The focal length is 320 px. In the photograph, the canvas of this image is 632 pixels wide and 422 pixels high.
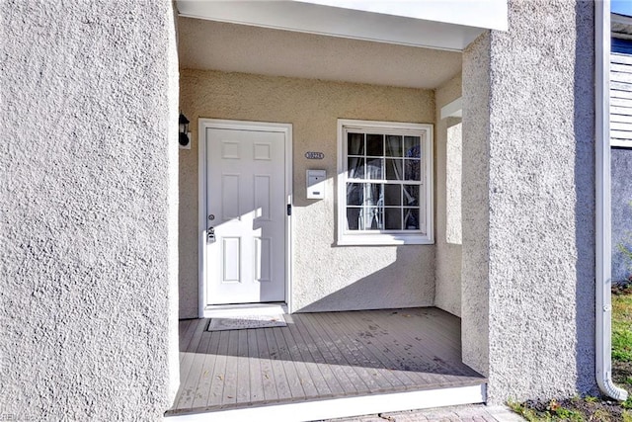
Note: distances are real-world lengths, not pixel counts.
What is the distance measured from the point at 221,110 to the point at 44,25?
2266mm

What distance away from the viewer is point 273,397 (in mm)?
2412

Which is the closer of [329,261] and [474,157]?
[474,157]

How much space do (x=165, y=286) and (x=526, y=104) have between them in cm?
336

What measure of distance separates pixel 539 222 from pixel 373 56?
8.45ft

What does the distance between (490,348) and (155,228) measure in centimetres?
287

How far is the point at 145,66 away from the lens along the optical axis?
2293mm

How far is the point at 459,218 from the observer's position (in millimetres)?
4812

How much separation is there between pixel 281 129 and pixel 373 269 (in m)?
2.45

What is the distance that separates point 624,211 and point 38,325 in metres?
9.17

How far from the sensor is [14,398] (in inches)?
82.7

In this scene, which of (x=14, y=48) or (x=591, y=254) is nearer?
(x=14, y=48)

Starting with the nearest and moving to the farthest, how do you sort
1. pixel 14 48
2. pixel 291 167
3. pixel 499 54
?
pixel 14 48, pixel 499 54, pixel 291 167

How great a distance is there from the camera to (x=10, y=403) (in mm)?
2096

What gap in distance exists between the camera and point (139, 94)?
7.48 feet

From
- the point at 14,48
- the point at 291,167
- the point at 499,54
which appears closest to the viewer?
the point at 14,48

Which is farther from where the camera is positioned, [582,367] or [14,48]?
[582,367]

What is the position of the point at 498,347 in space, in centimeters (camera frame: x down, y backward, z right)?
(117, -274, 156)

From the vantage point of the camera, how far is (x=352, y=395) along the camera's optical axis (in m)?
2.49

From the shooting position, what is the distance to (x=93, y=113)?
223 cm

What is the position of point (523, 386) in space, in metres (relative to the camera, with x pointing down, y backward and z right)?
(1.53, -2.78, 1.81)

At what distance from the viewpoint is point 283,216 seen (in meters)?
4.61

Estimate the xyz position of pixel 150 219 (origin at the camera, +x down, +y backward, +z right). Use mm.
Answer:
(64, -2279, -1182)
